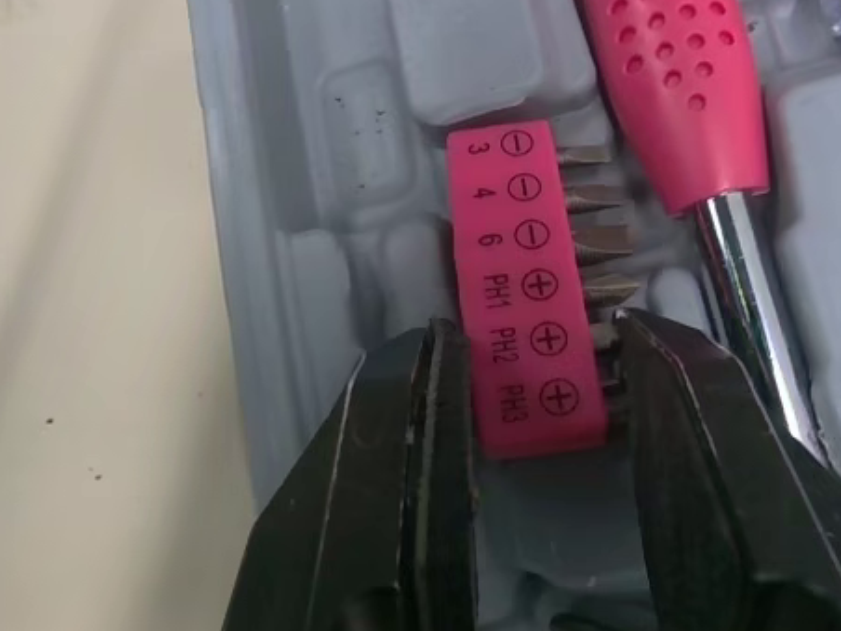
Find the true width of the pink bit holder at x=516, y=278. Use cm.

1.7 cm

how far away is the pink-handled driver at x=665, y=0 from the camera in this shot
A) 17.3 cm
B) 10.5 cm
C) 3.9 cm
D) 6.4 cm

B

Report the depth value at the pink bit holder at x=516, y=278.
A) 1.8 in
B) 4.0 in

B

